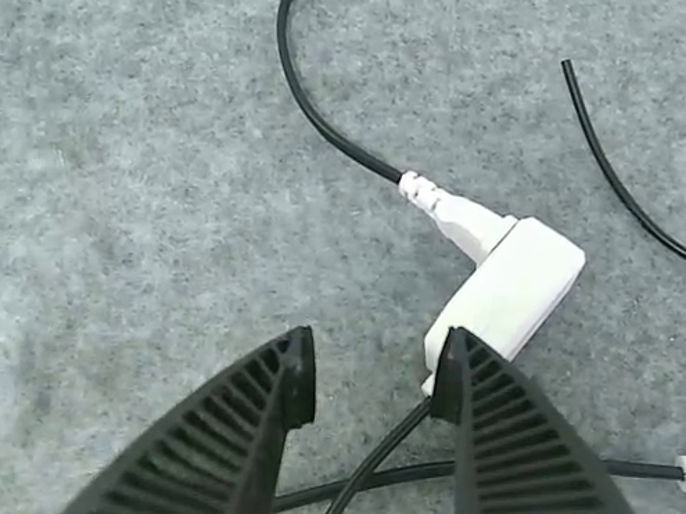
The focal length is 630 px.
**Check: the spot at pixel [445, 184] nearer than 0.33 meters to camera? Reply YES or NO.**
YES

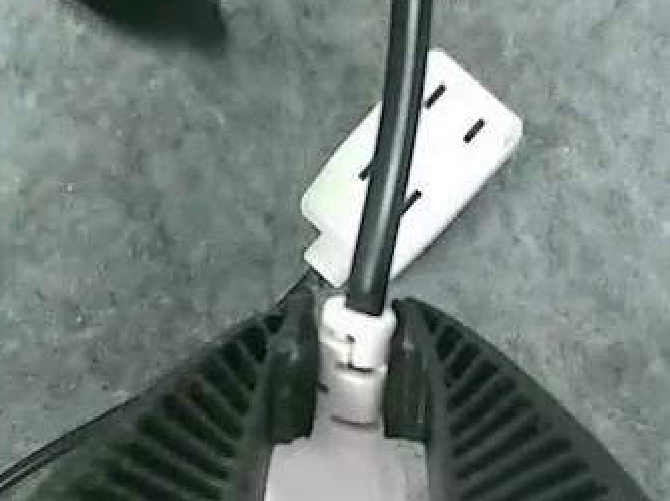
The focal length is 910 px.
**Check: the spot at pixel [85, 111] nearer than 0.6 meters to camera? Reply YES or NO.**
YES

